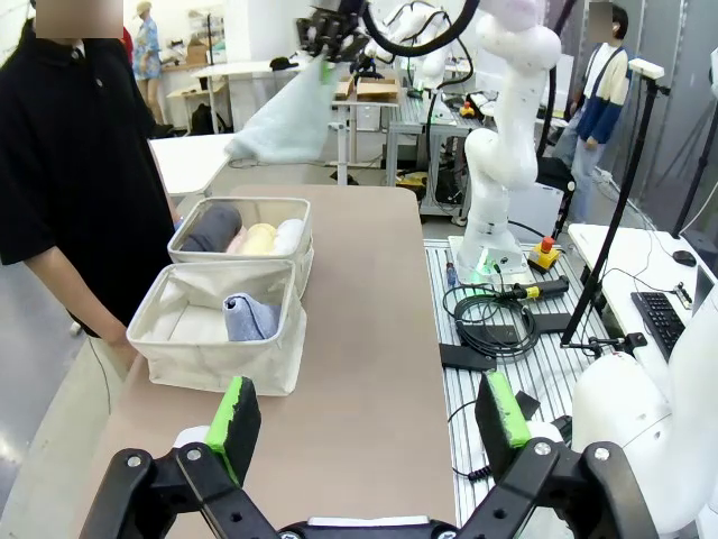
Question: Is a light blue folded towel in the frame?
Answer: yes

